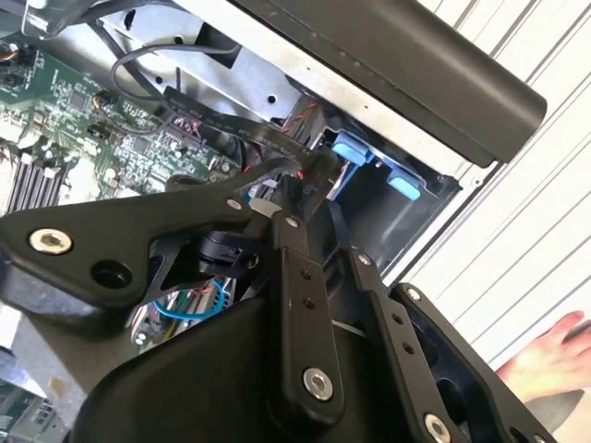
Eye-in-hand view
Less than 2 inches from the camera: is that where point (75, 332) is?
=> no
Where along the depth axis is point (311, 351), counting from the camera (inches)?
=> 2.8
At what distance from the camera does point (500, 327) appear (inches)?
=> 15.9
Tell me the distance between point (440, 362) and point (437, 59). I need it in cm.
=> 11.2
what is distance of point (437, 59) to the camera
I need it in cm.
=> 14.3
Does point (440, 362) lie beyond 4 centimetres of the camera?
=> yes
